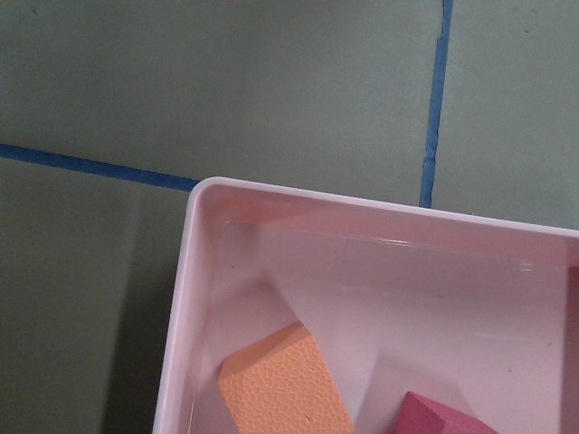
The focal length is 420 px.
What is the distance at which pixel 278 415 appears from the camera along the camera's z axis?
0.247 m

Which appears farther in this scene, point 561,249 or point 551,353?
point 551,353

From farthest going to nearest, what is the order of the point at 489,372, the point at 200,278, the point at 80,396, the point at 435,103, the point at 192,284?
1. the point at 435,103
2. the point at 489,372
3. the point at 80,396
4. the point at 200,278
5. the point at 192,284

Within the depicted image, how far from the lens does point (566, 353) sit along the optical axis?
334mm

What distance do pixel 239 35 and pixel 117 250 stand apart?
0.634 ft

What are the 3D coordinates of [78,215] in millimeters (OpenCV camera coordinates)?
(-155, -3, 309)

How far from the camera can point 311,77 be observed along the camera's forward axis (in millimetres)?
340

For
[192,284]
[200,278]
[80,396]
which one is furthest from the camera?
[80,396]

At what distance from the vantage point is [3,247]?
0.988ft

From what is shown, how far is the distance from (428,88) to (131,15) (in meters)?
0.246

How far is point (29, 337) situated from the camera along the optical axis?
0.296 m

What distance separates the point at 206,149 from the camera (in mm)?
324

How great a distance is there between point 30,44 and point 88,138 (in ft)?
0.284

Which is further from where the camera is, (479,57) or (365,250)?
(479,57)

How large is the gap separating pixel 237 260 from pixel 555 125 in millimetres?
292

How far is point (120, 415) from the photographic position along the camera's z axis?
11.66 inches

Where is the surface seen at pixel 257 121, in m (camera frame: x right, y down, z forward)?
(-0.026, -0.077, 0.331)

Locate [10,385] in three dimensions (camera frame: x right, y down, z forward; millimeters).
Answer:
(-195, 116, 291)

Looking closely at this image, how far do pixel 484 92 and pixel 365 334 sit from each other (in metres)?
0.225

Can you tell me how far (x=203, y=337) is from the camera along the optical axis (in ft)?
0.989

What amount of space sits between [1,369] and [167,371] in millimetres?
168

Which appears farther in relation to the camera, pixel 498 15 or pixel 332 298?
pixel 498 15

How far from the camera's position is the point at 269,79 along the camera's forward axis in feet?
1.103
